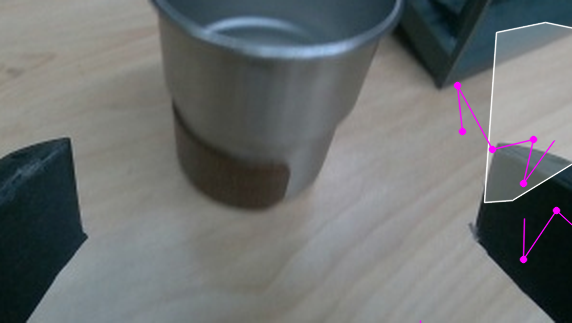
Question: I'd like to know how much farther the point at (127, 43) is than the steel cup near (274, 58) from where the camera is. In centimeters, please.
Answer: Approx. 11.7 centimeters.

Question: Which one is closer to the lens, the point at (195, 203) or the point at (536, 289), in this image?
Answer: The point at (536, 289).

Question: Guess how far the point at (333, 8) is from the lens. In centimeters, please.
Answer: Approx. 16.1 centimeters.

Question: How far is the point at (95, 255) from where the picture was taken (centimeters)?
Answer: Approx. 14.8 centimeters.

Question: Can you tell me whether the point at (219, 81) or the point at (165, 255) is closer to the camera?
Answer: The point at (219, 81).

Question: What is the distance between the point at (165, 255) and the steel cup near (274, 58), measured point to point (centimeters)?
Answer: Approx. 8.9 centimeters.

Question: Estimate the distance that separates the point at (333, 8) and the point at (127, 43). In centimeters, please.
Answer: Approx. 12.3 centimeters.

